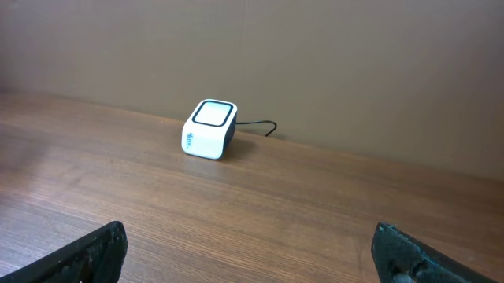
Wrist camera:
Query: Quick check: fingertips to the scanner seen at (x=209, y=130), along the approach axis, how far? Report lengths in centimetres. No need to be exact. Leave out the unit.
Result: 40
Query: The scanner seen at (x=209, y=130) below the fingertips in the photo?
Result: no
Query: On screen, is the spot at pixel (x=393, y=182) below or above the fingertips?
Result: above
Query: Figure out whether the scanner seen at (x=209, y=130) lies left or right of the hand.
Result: left
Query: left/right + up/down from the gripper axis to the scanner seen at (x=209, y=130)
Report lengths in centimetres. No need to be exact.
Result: 8 left and 12 down
